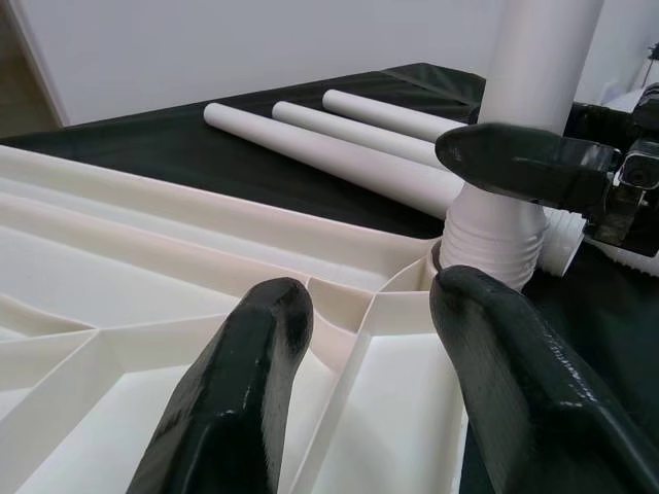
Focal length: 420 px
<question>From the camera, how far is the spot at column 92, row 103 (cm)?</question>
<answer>roughly 51.5 cm</answer>
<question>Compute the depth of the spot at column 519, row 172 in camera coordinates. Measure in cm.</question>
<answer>roughly 16.6 cm</answer>
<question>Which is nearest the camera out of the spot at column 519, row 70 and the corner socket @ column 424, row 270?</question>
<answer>the spot at column 519, row 70</answer>
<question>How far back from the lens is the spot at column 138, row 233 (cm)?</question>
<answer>roughly 27.0 cm</answer>
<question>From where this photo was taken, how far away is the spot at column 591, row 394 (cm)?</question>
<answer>roughly 5.8 cm</answer>
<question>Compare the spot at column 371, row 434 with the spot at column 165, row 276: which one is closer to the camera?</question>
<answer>the spot at column 371, row 434</answer>
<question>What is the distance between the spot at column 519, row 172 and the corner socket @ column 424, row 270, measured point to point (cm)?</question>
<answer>roughly 8.4 cm</answer>
